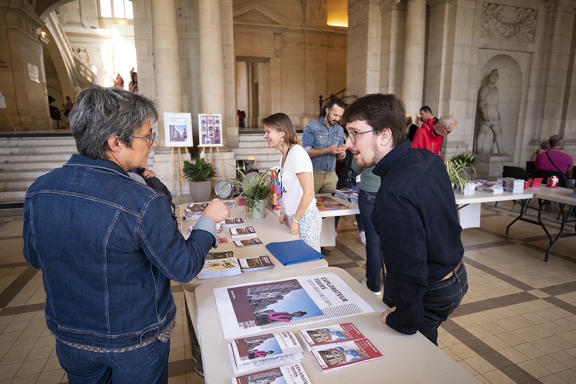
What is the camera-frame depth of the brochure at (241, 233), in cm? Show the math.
Opposite edges: (229, 233), (255, 231)
Actual size across the line of sight ~ 19.3 cm
Size in the image = sqrt((255 - 229)**2 + (233 - 231)**2) = 26 px
Focal length ~ 330 px
Depth = focal length * actual size / size in the image = 330 * 19.3 / 26 = 245.0 cm
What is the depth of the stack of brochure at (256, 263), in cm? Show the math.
Opposite edges: (240, 268), (273, 264)
Actual size across the line of sight ~ 19.1 cm
Size in the image = sqrt((273 - 240)**2 + (268 - 264)**2) = 33 px
Depth = focal length * actual size / size in the image = 330 * 19.1 / 33 = 191.0 cm
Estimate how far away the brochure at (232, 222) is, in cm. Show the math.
Opposite edges: (220, 223), (243, 221)
Actual size across the line of sight ~ 18.9 cm
Size in the image = sqrt((243 - 220)**2 + (223 - 221)**2) = 23 px
Depth = focal length * actual size / size in the image = 330 * 18.9 / 23 = 271.2 cm
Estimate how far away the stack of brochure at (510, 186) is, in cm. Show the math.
Opposite edges: (497, 182), (523, 186)
Actual size across the line of sight ~ 35.3 cm
Size in the image = sqrt((523 - 497)**2 + (186 - 182)**2) = 26 px
Depth = focal length * actual size / size in the image = 330 * 35.3 / 26 = 448.0 cm
